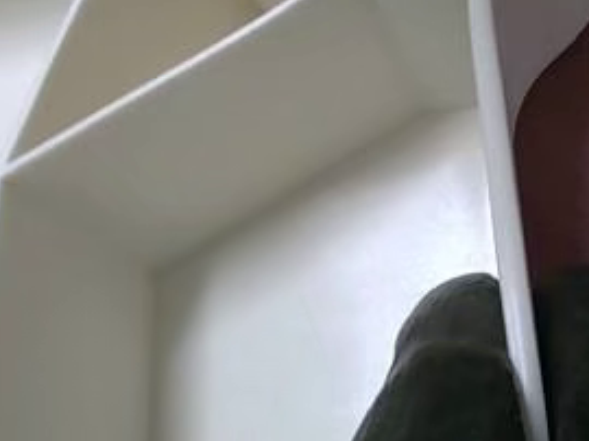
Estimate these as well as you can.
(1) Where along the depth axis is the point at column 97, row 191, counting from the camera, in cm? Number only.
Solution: 13.5
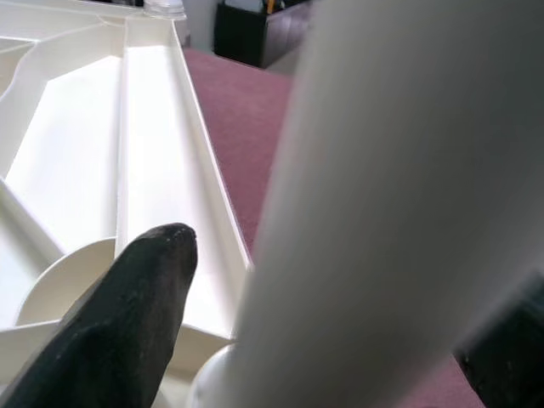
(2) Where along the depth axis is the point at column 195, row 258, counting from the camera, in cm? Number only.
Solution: 9.6
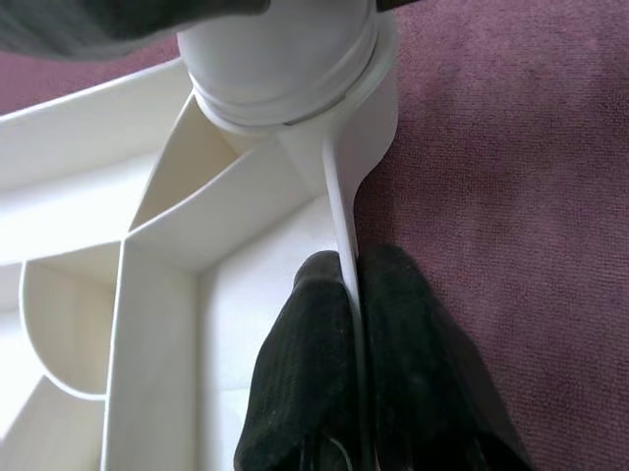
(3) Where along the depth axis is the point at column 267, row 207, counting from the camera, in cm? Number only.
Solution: 13.1
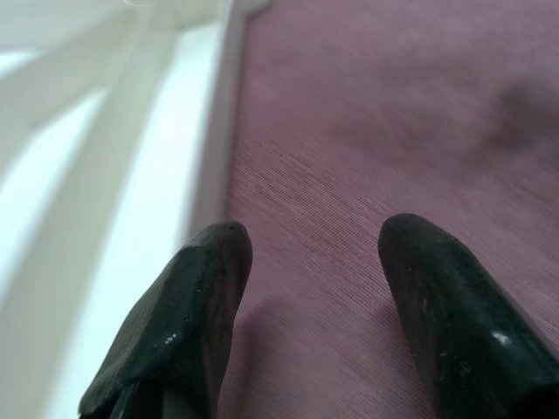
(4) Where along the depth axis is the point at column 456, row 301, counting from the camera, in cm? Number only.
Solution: 6.2
